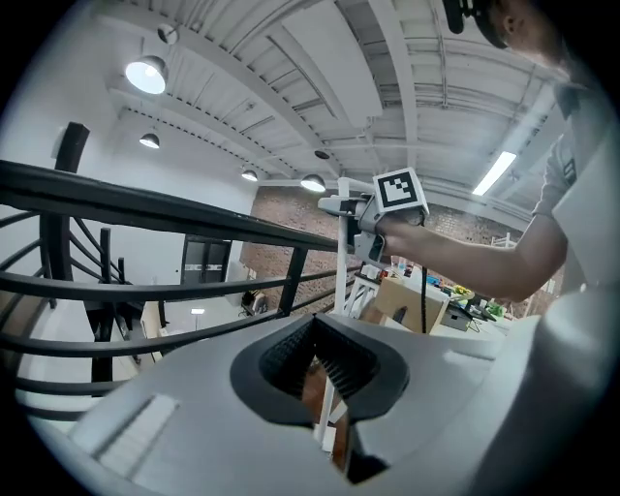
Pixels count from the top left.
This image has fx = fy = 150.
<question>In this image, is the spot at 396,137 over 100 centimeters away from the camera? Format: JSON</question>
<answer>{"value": true}</answer>
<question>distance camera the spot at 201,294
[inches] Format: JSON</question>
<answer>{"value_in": 13.6}</answer>
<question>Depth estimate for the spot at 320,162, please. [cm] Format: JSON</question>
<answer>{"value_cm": 392.8}</answer>
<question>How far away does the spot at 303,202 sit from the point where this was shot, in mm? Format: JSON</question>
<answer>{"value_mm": 4673}</answer>
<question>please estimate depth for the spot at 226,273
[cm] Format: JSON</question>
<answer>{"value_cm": 604.0}</answer>
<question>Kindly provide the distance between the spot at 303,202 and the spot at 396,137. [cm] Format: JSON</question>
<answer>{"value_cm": 321.7}</answer>
